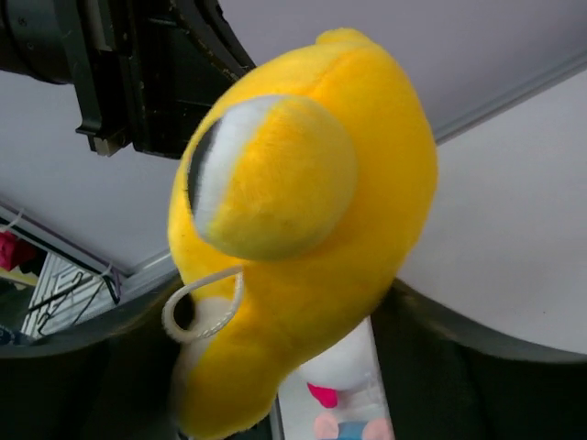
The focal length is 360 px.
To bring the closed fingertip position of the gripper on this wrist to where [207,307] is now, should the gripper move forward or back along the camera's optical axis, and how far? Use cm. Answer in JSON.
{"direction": "back", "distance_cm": 5.0}

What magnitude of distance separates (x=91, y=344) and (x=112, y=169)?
0.536 meters

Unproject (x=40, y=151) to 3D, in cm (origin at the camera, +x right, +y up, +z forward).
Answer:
(-35.3, 10.0, 49.6)

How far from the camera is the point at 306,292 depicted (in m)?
0.092

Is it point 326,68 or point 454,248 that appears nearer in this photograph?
point 326,68

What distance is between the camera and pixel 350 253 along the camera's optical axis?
0.093m

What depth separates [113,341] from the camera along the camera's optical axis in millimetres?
73

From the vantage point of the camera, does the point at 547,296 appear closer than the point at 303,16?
Yes

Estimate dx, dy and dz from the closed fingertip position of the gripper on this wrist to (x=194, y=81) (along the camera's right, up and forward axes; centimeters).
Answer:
(-4.2, 8.6, 1.6)

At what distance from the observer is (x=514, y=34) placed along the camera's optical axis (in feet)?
1.637

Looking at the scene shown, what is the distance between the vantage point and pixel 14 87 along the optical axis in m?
0.432

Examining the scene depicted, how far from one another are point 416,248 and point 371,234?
38.0 centimetres

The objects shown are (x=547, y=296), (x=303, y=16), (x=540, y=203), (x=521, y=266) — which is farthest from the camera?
(x=303, y=16)

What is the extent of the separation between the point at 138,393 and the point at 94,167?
53.0 centimetres

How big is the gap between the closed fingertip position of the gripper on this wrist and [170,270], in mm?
552

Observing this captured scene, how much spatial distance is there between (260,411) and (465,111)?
1.856 ft

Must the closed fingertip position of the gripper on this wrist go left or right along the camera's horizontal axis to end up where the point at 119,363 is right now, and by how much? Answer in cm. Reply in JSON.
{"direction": "left", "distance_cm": 3.3}

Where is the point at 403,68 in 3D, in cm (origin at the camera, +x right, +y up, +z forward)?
(15.5, 21.9, 50.5)

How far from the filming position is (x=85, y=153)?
512 mm

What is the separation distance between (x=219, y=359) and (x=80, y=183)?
0.556m

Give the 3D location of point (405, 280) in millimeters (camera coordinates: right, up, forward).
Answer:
(135, -70, 432)

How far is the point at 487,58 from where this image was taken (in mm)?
517

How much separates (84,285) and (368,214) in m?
0.808

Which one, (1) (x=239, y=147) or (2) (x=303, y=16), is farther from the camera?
(2) (x=303, y=16)

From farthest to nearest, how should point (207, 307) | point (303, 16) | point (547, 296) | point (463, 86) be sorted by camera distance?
1. point (463, 86)
2. point (303, 16)
3. point (547, 296)
4. point (207, 307)

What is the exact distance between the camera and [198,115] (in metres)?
0.175

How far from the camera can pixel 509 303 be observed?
36.4 centimetres
